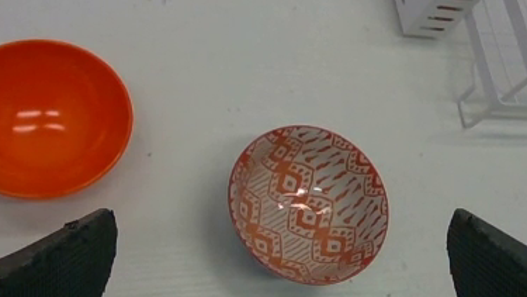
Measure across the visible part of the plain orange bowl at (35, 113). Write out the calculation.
Real span ≈ 10.5 cm
Edge pixels: (36, 40), (36, 197)
Span in pixels = 197 − 40 = 157 px
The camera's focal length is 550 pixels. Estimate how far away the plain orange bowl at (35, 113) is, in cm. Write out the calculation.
Depth = focal length × real span / span in pixels = 550 × 10.5 / 157 = 36.8 cm
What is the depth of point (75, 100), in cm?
37.9
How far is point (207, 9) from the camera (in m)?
0.484
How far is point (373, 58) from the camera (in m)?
0.523
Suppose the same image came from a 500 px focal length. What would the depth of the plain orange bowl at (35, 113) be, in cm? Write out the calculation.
Depth = focal length × real span / span in pixels = 500 × 10.5 / 157 = 33.4 cm
